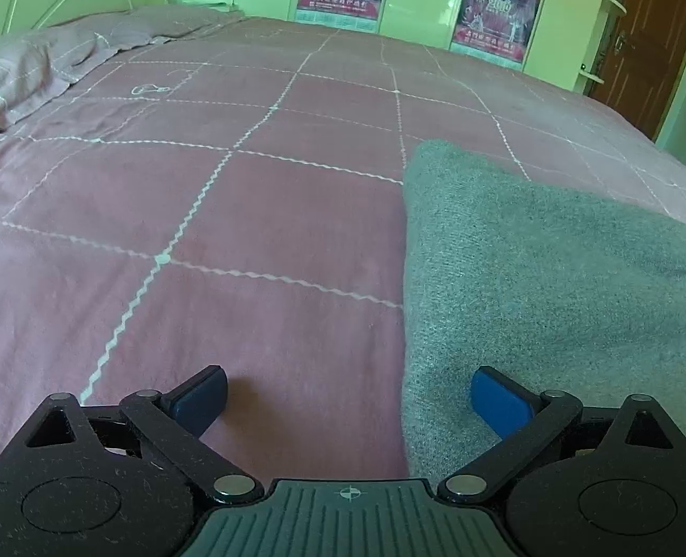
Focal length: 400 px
camera to the spot at 357,368 distance pls
(A) 16.5cm
(B) 69.3cm
(C) 42.9cm
(D) 26.6cm

(A)

Would you say the spot at 51,91 sits under 30cm away from the camera?
(A) No
(B) Yes

(A)

ok so the spot at 150,556 and the spot at 345,487, which one is further away from the camera in this shot
(A) the spot at 345,487
(B) the spot at 150,556

(A)

how far between the spot at 345,487 and the spot at 140,151
(A) 18.7cm
(B) 31.8cm

(B)

Where along the depth axis is the spot at 140,151, counting from the camera?
(A) 29.0cm
(B) 16.3cm
(C) 92.3cm
(D) 51.8cm

(A)

Depth comparison between the spot at 664,112 and the spot at 116,119: which is farther?
(A) the spot at 116,119
(B) the spot at 664,112

(B)

